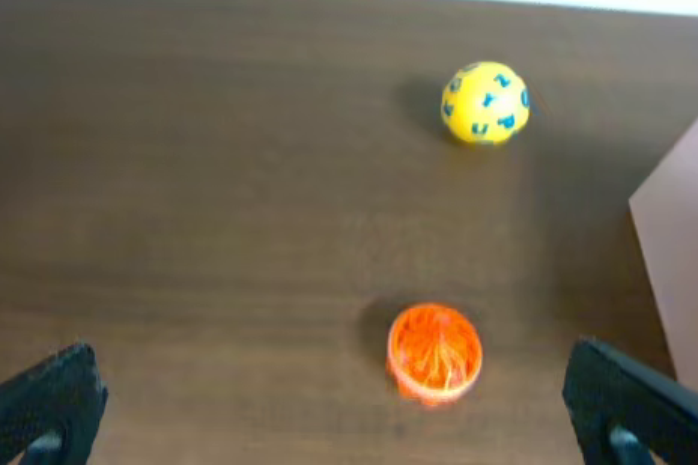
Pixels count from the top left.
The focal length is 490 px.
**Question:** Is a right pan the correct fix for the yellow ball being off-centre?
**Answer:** Yes.

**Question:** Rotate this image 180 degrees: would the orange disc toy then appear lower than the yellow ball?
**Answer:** No.

